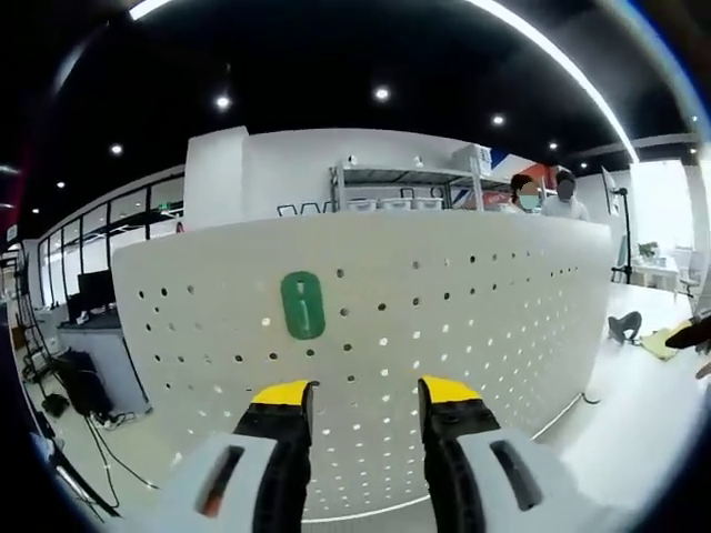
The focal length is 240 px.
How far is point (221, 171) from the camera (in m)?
1.97
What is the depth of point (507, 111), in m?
2.28
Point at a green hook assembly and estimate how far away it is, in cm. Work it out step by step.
Location: (302, 305)
Edges: (282, 308), (323, 302)
Span in pixels = √((323 − 282)² + (308 − 302)²) = 41 px
Real span ≈ 2.7 cm
Distance from the camera = focal length × real span / span in pixels = 240 × 2.7 / 41 = 15.8 cm
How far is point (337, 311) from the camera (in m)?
0.15
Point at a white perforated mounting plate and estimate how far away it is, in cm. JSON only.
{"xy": [467, 322], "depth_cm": 17.7}
